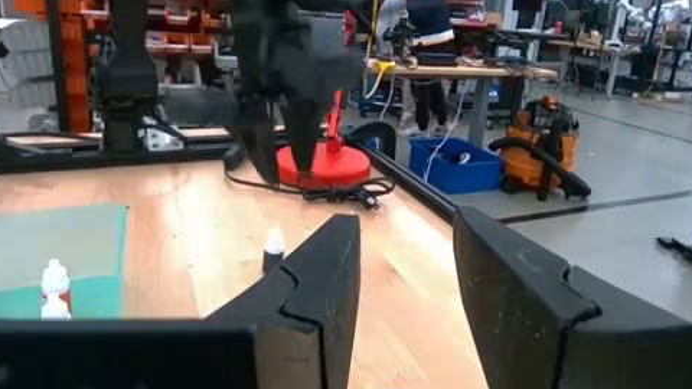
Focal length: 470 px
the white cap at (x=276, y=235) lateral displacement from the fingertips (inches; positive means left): 3.6
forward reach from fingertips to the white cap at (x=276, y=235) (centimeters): 28.3
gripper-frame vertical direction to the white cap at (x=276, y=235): down
